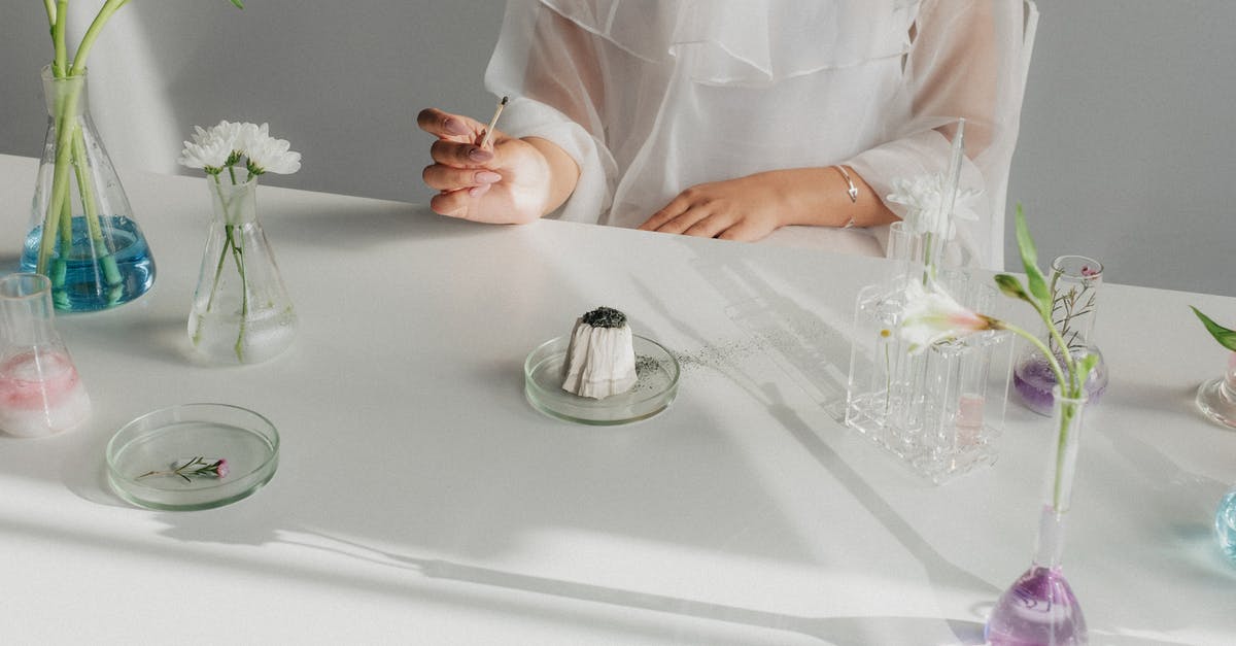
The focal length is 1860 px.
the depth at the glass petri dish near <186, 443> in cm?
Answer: around 110.5 cm
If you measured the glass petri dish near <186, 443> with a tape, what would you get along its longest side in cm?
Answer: around 10.1 cm
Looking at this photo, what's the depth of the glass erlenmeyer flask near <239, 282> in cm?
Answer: around 117.8 cm
